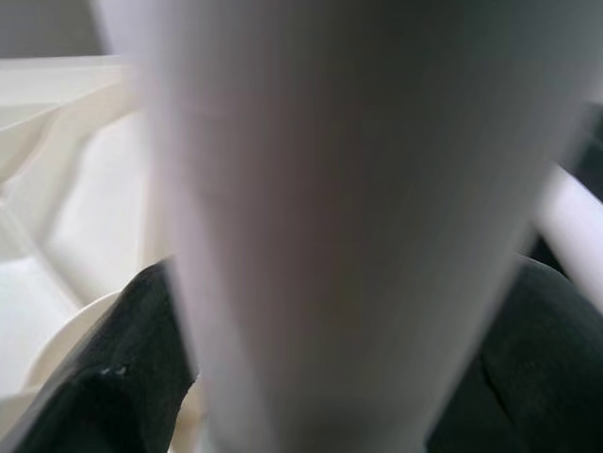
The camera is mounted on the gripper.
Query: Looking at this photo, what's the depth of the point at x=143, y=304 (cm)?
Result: 6.4 cm
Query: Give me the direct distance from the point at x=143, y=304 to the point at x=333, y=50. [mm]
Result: 52 mm
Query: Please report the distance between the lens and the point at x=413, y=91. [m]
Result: 0.062 m
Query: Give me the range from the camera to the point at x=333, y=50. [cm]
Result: 6.2 cm
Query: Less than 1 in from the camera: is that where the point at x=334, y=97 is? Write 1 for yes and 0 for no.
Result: 0
